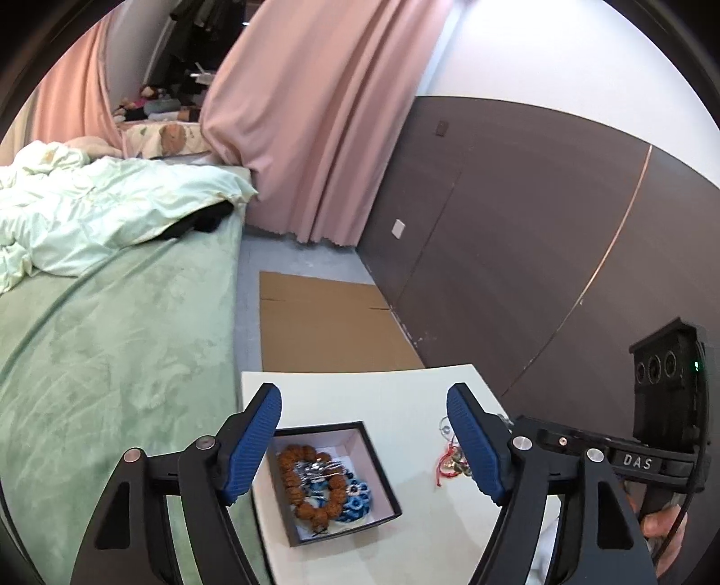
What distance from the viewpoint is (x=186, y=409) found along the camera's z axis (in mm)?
271

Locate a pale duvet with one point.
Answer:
(90, 216)

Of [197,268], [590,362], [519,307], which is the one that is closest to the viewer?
[197,268]

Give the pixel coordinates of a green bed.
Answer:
[112,342]

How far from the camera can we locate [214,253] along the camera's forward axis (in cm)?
56.5

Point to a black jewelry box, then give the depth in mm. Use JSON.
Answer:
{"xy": [376, 468], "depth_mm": 256}

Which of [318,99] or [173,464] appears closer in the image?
[173,464]

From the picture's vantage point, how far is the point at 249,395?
0.33 metres

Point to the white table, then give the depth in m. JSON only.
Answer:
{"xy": [356, 386], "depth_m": 0.406}

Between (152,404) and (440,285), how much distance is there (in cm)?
110.3

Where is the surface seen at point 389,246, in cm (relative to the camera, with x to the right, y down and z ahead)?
(15.5, -38.1, 154.9)

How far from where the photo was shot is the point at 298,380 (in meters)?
0.38

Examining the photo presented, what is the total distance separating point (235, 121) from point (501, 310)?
1486 mm

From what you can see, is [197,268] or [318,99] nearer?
[197,268]

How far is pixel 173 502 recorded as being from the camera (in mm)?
179

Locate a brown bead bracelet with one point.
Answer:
[296,482]

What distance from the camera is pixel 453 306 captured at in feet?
3.54

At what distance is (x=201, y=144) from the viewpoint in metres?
1.16

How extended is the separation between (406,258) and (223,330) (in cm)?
113.4

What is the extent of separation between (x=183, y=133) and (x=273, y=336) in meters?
1.30

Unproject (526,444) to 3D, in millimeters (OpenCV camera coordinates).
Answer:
(53, 42, 70)

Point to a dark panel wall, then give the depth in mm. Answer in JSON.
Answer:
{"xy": [517, 252], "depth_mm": 814}

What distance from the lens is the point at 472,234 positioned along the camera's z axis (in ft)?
3.29
